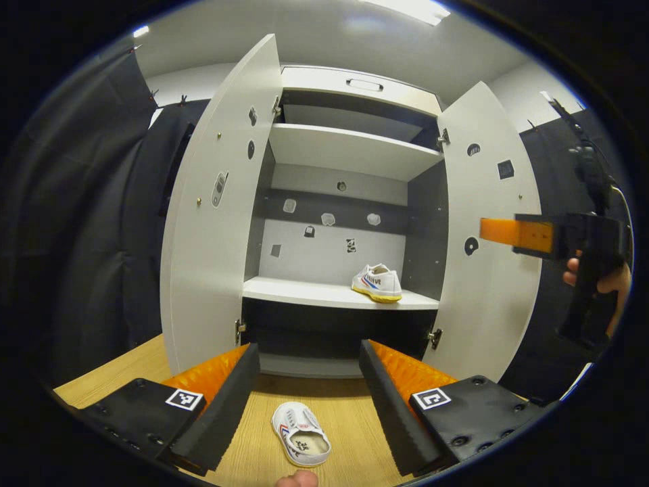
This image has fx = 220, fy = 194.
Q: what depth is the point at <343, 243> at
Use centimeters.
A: about 71 cm
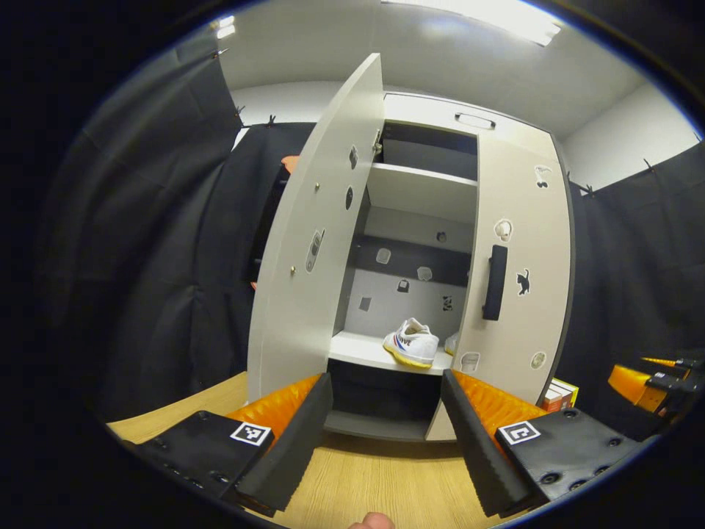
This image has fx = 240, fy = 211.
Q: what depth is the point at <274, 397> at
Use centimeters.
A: about 11 cm
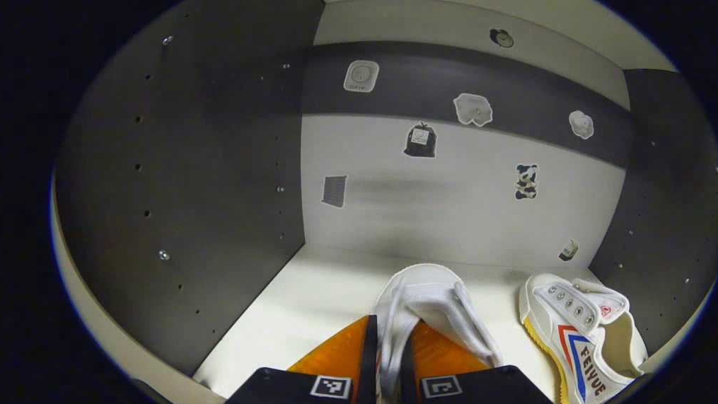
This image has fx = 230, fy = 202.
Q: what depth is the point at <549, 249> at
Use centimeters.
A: about 24 cm
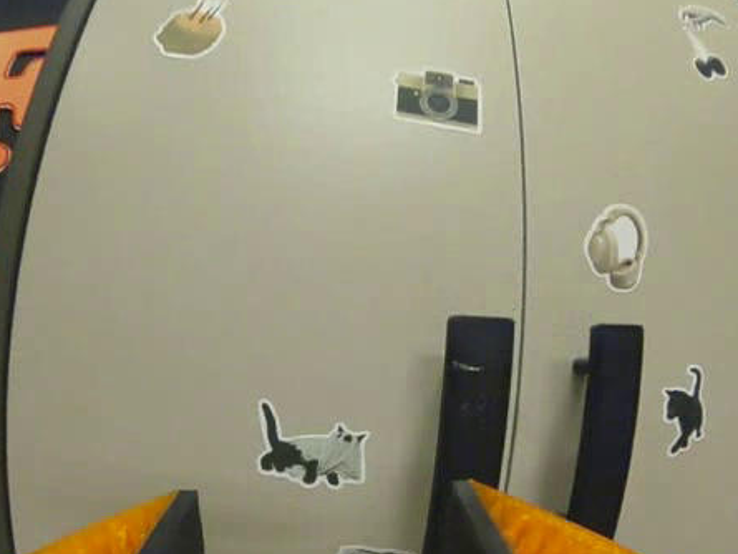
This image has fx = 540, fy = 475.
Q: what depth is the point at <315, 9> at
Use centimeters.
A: about 26 cm
